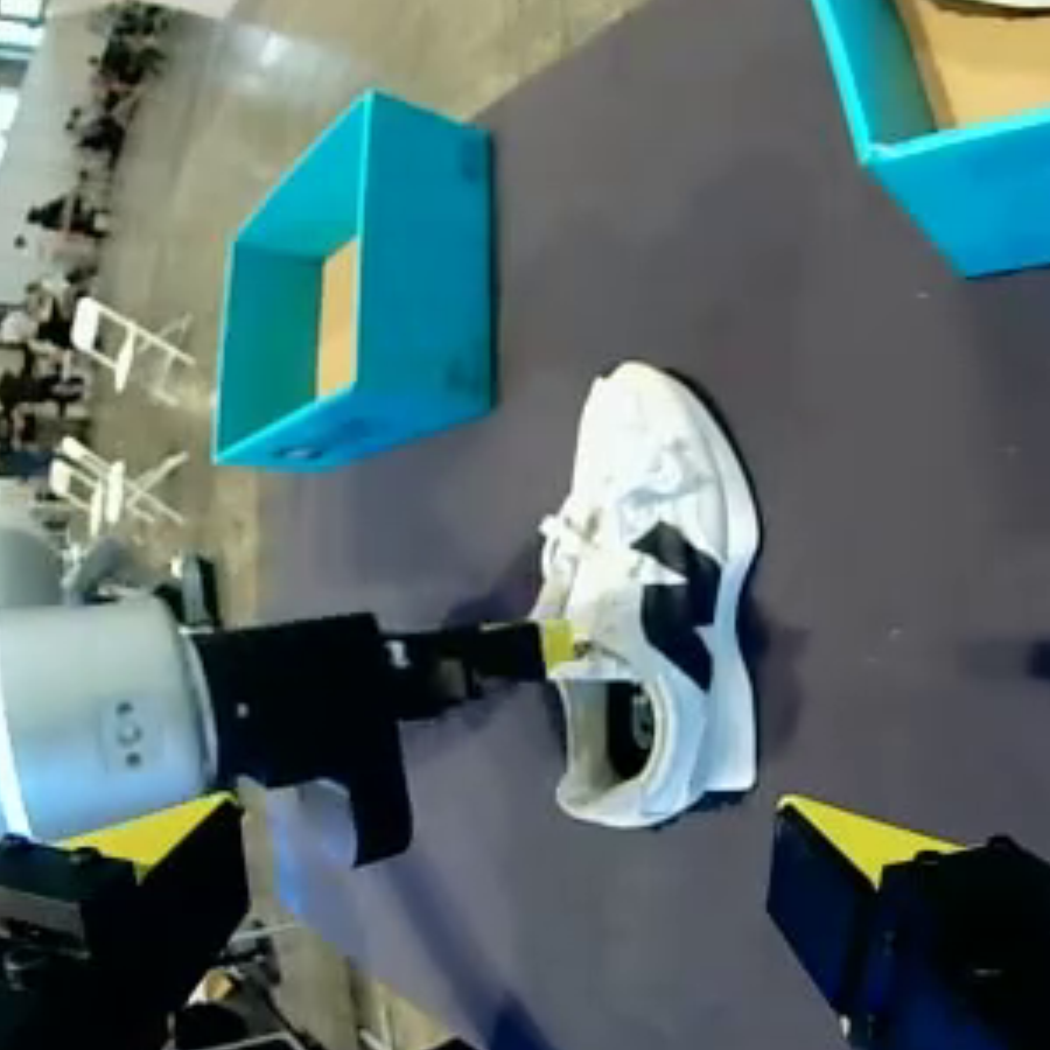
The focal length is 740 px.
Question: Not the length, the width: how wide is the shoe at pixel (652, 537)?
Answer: ~12 cm

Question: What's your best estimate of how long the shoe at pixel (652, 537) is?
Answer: ~28 cm

